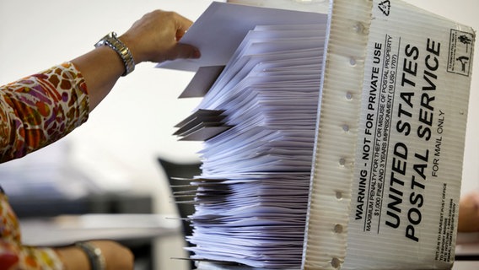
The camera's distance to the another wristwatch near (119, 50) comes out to 1.27 meters.
